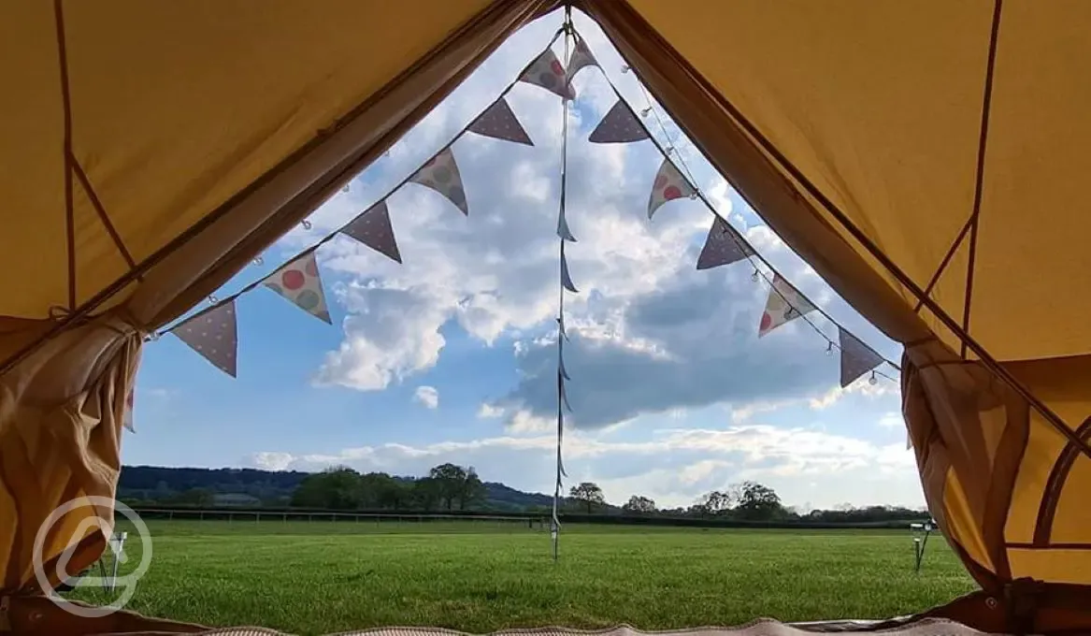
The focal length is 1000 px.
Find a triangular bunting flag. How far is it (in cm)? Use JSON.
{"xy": [213, 335], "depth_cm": 286.6}
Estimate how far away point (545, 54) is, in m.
2.898
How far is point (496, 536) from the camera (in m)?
4.117
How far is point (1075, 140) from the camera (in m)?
2.359
